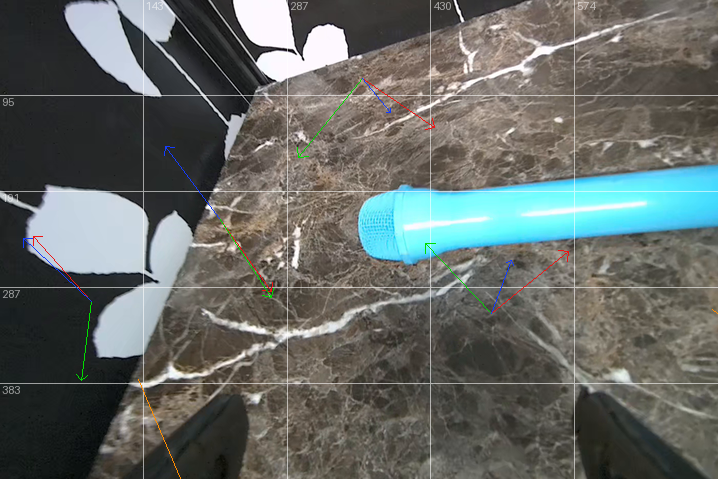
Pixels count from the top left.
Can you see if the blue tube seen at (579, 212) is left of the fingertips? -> nope
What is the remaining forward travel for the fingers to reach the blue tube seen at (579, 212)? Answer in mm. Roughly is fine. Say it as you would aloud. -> one hundred eleven millimetres
